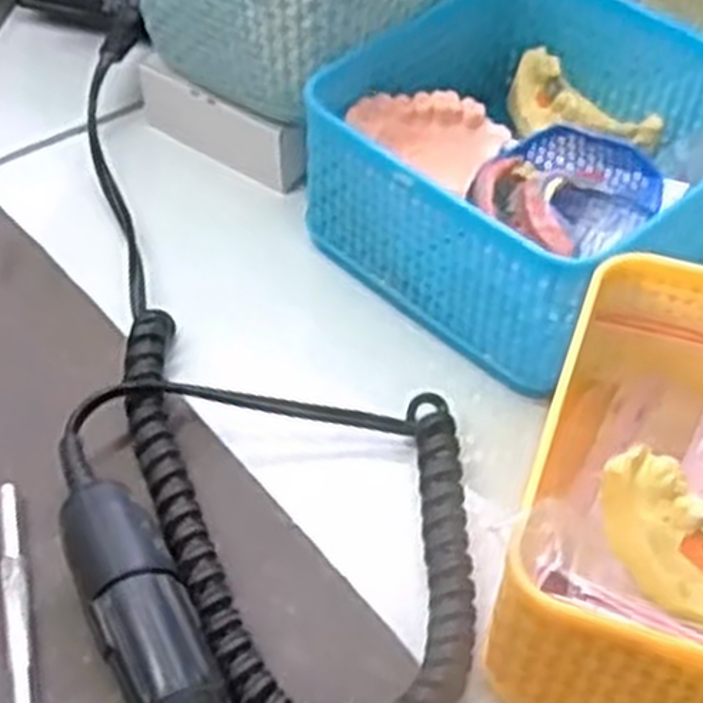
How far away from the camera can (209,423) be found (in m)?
0.378

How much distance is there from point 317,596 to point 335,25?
201 mm

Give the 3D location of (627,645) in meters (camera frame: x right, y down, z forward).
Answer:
(0.067, 0.071, 0.271)

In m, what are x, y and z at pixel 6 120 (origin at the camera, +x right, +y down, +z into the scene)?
(-0.169, -0.111, 0.561)

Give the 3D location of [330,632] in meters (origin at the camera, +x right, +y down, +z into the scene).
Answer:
(-0.006, 0.083, 0.328)

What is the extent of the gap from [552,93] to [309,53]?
0.358 ft

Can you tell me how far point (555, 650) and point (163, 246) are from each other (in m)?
0.236

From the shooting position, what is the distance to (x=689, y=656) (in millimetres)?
269

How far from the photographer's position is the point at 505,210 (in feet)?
1.391

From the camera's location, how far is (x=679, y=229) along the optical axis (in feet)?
1.256

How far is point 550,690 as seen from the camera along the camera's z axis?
0.298 meters

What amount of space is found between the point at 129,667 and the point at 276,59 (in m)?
0.230

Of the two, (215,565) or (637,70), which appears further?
(637,70)

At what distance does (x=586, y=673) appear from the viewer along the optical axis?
0.935 feet

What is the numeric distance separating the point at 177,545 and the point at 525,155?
0.668ft

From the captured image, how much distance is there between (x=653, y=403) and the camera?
0.372 meters

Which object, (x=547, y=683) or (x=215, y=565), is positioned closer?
(x=547, y=683)

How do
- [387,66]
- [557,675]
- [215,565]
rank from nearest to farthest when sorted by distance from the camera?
[557,675] < [215,565] < [387,66]

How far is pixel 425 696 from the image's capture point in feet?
1.005

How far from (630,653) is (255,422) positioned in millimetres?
158

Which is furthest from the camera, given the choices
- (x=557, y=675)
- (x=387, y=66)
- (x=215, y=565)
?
(x=387, y=66)

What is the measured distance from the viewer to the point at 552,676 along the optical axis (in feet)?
0.961
